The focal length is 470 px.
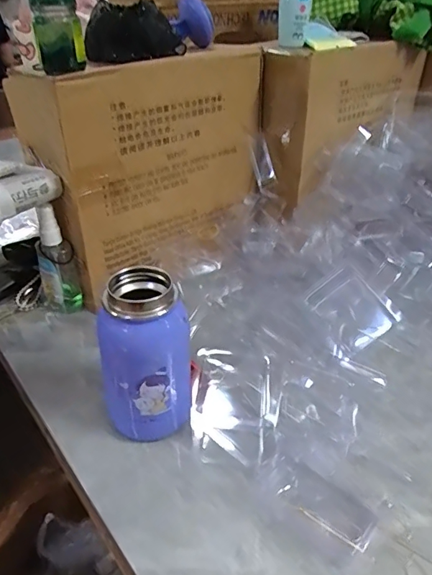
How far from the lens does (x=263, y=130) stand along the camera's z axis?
626 millimetres

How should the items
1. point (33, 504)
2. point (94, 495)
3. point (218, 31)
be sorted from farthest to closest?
1. point (218, 31)
2. point (33, 504)
3. point (94, 495)

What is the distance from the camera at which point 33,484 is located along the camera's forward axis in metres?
0.65

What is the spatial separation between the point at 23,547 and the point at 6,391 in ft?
0.98

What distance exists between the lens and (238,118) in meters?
0.59

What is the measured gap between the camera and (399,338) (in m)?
0.51

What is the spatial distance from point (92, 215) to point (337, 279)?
275 mm

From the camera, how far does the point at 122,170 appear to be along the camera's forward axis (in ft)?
1.69

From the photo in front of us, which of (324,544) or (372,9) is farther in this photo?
(372,9)

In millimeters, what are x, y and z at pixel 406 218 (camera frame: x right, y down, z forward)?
(249, -91, 612)

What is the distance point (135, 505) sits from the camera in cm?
36.1

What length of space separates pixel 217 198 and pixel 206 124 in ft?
0.34

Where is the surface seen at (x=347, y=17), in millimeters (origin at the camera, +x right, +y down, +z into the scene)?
(193, -398, 683)

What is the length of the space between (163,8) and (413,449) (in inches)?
27.42

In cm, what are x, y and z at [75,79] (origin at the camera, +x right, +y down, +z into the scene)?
(-13.5, -20.1, 44.3)

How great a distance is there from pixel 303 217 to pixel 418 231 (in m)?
0.14

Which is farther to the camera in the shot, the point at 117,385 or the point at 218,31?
the point at 218,31

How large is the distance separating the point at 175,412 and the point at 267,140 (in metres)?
0.40

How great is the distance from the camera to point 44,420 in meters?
0.43

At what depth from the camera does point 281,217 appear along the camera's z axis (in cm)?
63.1

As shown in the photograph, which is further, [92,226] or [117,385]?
[92,226]

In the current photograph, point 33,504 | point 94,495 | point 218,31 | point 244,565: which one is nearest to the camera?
point 244,565

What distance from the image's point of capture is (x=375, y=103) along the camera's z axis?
26.28 inches
